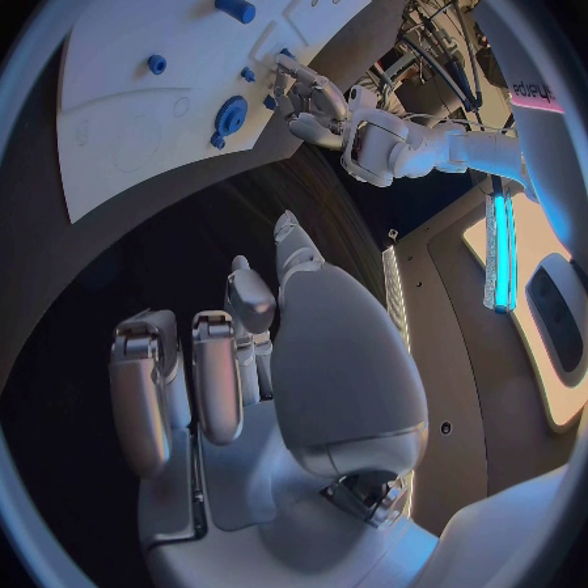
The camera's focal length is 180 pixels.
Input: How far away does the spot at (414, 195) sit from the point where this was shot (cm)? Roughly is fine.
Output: 217cm or so.
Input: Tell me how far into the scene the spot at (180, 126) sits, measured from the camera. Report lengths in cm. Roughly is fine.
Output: About 16cm from the camera.
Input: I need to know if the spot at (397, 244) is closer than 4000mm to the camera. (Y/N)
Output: Y
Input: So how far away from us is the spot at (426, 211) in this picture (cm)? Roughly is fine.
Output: Depth: 218cm.
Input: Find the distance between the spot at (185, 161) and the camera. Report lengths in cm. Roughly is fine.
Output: Its depth is about 22cm.
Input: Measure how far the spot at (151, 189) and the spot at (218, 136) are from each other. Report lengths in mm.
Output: My estimate is 124mm.
